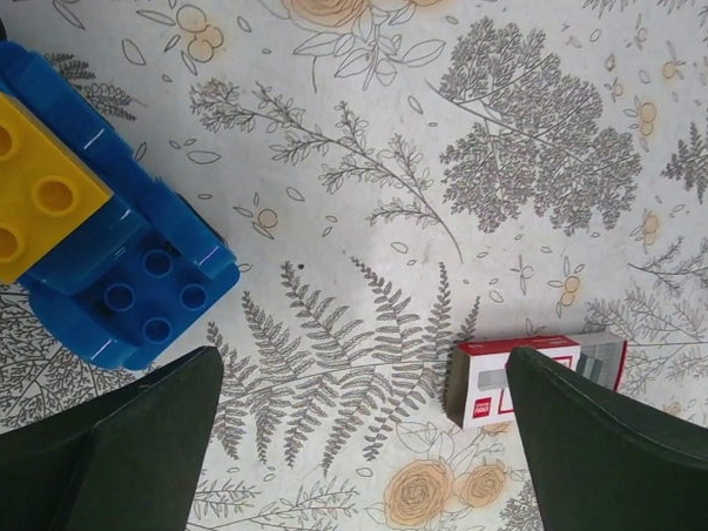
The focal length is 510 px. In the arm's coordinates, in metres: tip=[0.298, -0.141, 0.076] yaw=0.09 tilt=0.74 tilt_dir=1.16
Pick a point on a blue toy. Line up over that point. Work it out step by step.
Blue toy: at (139, 270)
Going straight down, the gripper lands at: (303, 297)
Gap right in the image ≈ -0.060 m
Gap up in the image ≈ 0.020 m
Image right, in the arm's axes = (cos(yaw), sin(yaw)) = (cos(0.09), sin(0.09)) = (0.996, 0.090)
Image up, in the arm's axes = (-sin(yaw), cos(yaw)) = (-0.090, 0.996)
Move = gap right × image right + gap up × image up = -0.060 × (0.996, 0.090) + 0.020 × (-0.090, 0.996) = (-0.062, 0.015) m
New position = tip + move = (0.298, -0.141) + (-0.062, 0.015) = (0.236, -0.126) m
Distance to move = √((-0.062)² + 0.015²) = 0.064 m
Lined up to begin with (within 0.02 m)? 0.064 ≥ 0.02, so no
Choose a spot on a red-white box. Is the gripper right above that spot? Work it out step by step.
Red-white box: at (591, 353)
Going straight down, the gripper lands at: (303, 297)
Gap right in the image ≈ 0.150 m
Gap up in the image ≈ -0.042 m
Image right, in the arm's axes = (cos(yaw), sin(yaw)) = (cos(0.09), sin(0.09)) = (0.996, 0.090)
Image up, in the arm's axes = (-sin(yaw), cos(yaw)) = (-0.090, 0.996)
Move = gap right × image right + gap up × image up = 0.150 × (0.996, 0.090) + (-0.042) × (-0.090, 0.996) = (0.153, -0.028) m
New position = tip + move = (0.298, -0.141) + (0.153, -0.028) = (0.451, -0.169) m
Distance to move = √(0.153² + (-0.028)²) = 0.156 m
Lined up (within 0.02 m)? 0.156 ≥ 0.02, so no
